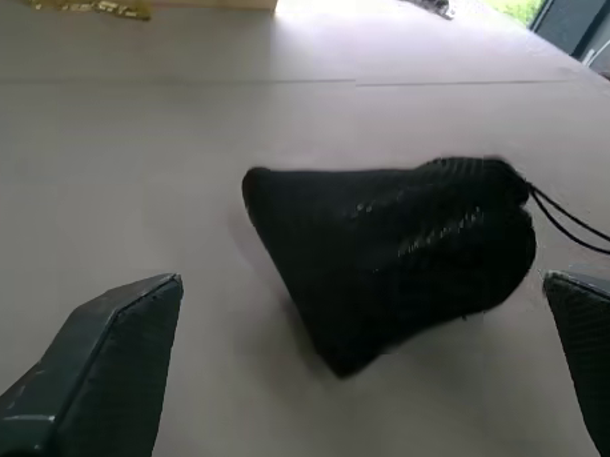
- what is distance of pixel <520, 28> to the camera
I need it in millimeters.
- The depth is 708 mm.
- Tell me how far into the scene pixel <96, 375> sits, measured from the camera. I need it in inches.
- Roughly 2.5 in from the viewpoint.
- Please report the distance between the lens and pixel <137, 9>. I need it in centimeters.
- I'd say 35.1 cm.
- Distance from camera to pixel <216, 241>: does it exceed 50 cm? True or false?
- False.
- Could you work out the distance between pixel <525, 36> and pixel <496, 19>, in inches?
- It comes to 2.0 in.
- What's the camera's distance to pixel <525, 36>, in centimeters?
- Maybe 67.9 cm.
